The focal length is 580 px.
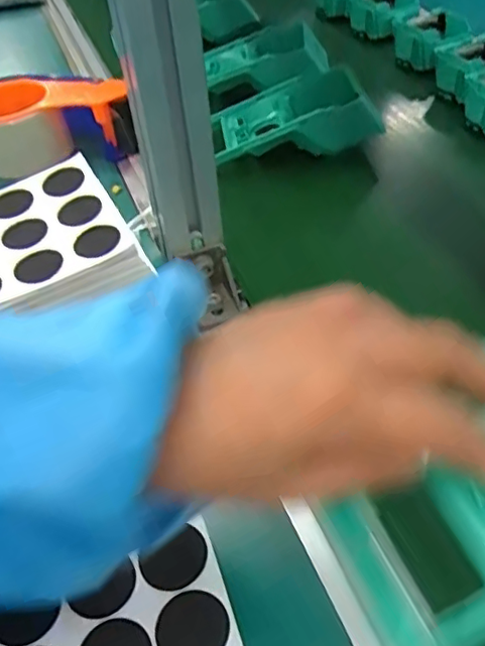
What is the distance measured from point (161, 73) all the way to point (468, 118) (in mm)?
388

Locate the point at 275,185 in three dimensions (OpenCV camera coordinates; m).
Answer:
(0.034, -0.135, 0.595)

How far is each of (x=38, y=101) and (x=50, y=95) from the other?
0.044 feet

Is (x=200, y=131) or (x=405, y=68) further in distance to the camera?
(x=405, y=68)

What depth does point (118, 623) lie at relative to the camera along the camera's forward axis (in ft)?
0.880

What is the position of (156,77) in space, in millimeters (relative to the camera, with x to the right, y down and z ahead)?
(-50, -142, 354)

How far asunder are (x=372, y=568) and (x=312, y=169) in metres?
0.473

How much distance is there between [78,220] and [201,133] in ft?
0.317

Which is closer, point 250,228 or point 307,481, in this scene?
point 307,481

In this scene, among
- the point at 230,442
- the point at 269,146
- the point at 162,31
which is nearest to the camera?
the point at 230,442

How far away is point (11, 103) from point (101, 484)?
0.510 metres

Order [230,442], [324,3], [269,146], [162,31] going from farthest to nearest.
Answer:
1. [324,3]
2. [269,146]
3. [162,31]
4. [230,442]

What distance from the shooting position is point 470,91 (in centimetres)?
59.8

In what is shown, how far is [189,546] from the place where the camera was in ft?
0.935

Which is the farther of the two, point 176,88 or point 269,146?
point 269,146

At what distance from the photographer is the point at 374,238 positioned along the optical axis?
0.658m

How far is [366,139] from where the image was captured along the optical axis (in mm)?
580

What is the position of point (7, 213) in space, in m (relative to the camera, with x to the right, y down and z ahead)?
(-0.156, -0.072, 0.399)

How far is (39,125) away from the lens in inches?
22.28

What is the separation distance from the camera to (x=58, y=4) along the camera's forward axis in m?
0.950

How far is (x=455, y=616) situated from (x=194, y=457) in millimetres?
91

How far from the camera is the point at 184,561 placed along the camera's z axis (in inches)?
11.09

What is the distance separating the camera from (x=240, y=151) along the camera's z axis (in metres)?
0.563
